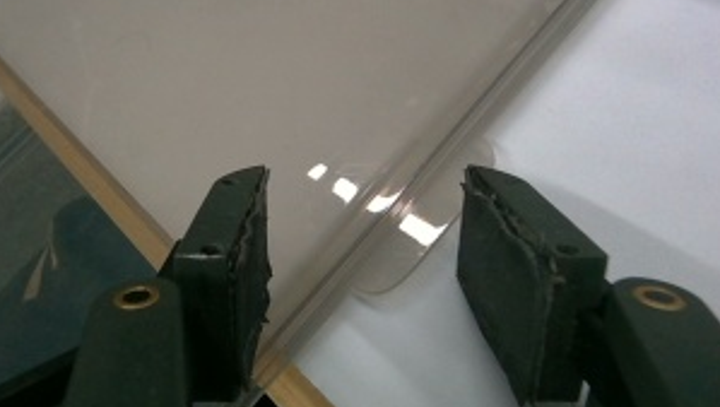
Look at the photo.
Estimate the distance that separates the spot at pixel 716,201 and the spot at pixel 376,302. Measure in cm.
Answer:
6.9 cm
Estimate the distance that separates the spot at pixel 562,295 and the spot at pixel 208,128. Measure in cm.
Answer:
11.2 cm
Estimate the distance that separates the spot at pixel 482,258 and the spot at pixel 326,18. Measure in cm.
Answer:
10.2 cm
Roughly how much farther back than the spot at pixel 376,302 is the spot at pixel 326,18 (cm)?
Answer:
4.4 cm
